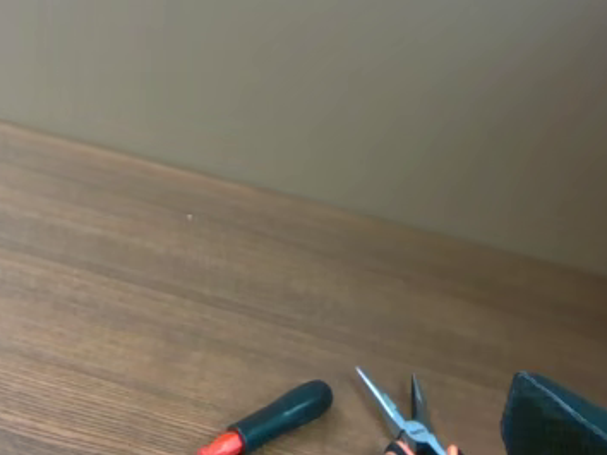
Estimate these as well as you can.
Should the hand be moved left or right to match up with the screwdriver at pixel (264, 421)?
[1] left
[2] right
2

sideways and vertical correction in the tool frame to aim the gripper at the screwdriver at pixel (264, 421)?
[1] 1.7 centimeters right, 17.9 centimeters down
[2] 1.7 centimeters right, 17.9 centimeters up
1

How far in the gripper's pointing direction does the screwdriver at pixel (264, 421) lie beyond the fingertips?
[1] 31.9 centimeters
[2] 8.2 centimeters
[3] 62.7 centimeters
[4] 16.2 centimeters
4

